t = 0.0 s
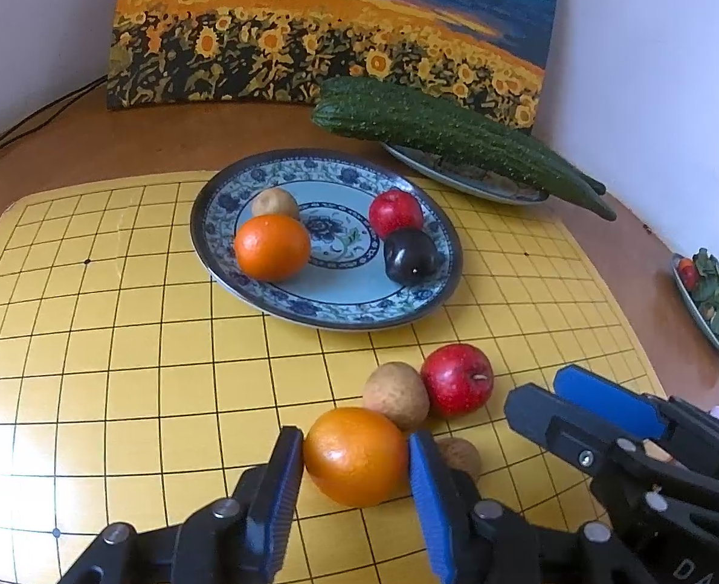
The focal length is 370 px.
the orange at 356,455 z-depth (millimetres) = 103
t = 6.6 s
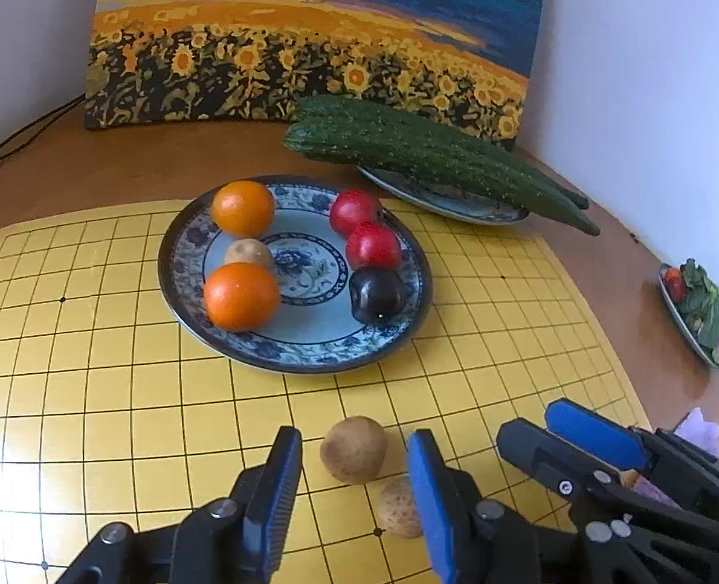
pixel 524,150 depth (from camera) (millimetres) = 509
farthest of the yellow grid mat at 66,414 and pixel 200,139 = pixel 200,139
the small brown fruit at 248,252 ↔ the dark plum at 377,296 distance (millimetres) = 65
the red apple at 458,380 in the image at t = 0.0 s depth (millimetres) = 134
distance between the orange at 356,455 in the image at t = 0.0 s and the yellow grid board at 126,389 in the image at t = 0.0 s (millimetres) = 95
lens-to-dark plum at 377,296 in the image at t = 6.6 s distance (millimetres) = 173
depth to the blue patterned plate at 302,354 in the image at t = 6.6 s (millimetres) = 163
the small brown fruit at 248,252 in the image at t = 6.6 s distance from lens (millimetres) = 171
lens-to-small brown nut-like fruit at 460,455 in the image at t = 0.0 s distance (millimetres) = 120
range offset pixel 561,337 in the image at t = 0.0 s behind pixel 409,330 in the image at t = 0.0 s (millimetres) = 28
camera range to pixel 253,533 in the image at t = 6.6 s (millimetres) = 65
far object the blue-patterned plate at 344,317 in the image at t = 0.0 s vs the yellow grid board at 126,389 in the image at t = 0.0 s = blue-patterned plate
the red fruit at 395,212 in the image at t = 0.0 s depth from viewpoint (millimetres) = 190
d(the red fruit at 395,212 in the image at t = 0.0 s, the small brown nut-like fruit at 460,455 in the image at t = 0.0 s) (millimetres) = 123
